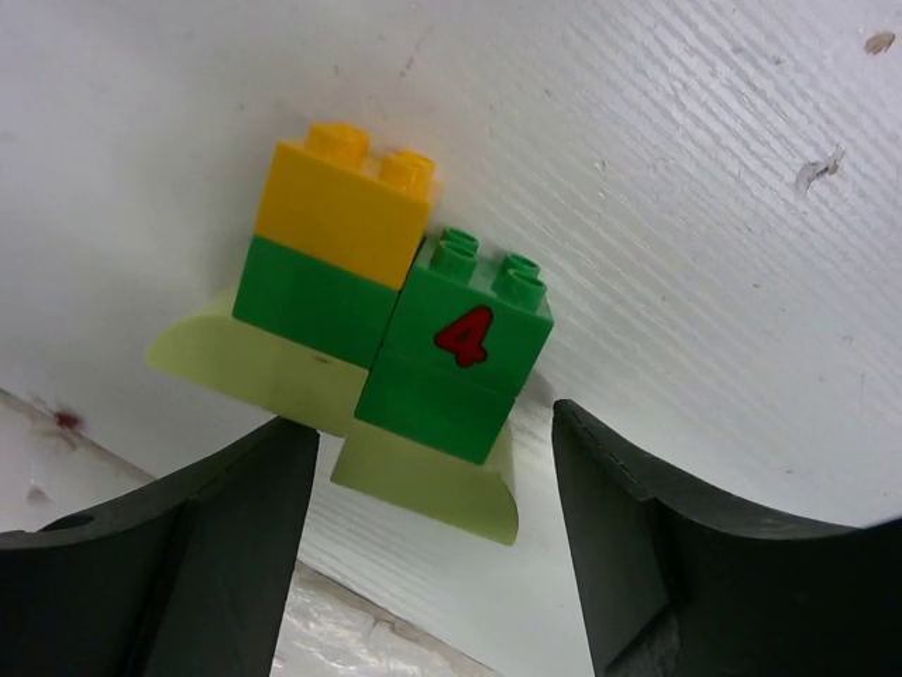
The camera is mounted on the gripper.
Before I do anything, I need to know how wide the yellow brick at pixel <348, 208> is. Measure in inches.
=> 1.2
Along its longest axis, how long is the dark green brick at pixel <415, 401>? Measure in inches.
=> 1.2
What's the camera's distance to the dark green brick at pixel <415, 401>? Measure in inches.
=> 4.8
what is distance of the light green curved lego at pixel <220, 353> to the camera
Measure in inches.
=> 4.7
What's the length of the vector from the dark green brick at pixel <415, 401> to the yellow brick at pixel <348, 208>? Measure in inches.
=> 1.7
